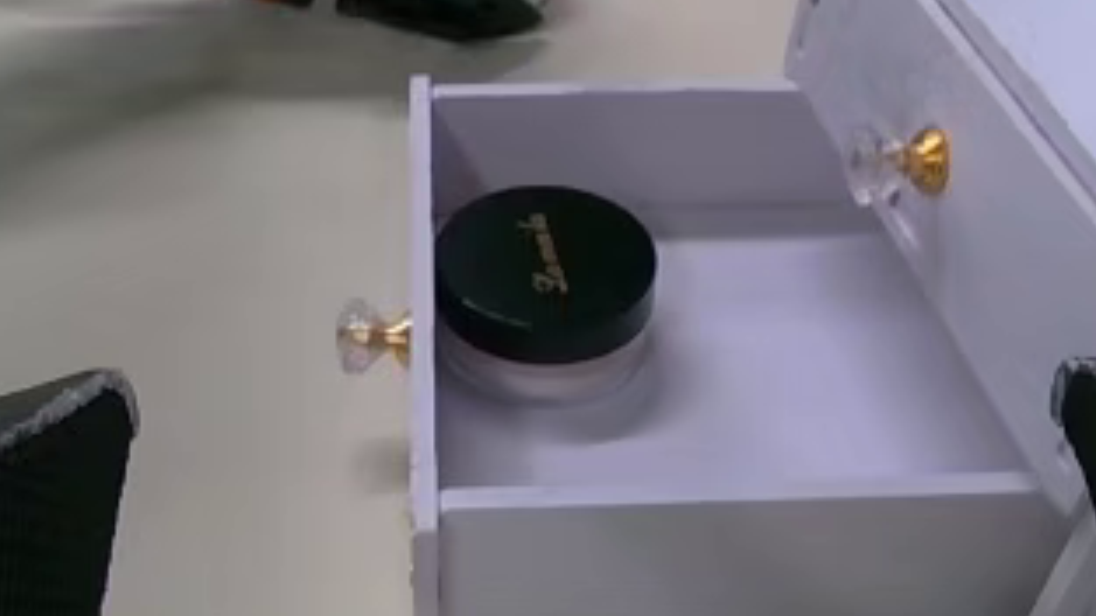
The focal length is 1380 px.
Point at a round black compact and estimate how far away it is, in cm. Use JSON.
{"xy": [540, 264], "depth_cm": 32.2}
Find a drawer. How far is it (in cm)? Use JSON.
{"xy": [793, 306], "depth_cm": 36.0}
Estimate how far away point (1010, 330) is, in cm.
25.2
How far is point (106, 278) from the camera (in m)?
0.369
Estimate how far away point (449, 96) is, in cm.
34.9
